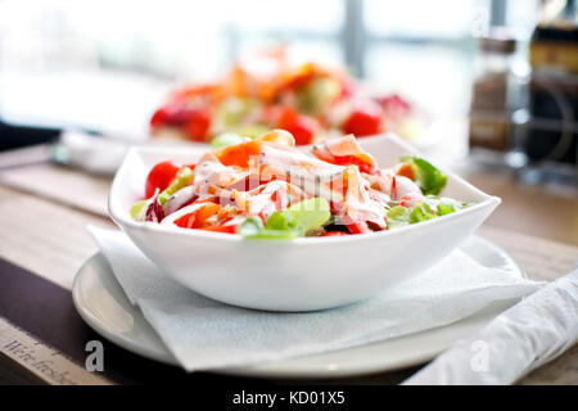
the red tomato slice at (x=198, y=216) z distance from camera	62.7 centimetres
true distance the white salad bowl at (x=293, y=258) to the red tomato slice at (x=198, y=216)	8.1 centimetres
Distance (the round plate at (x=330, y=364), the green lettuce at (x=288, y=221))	8.3 centimetres
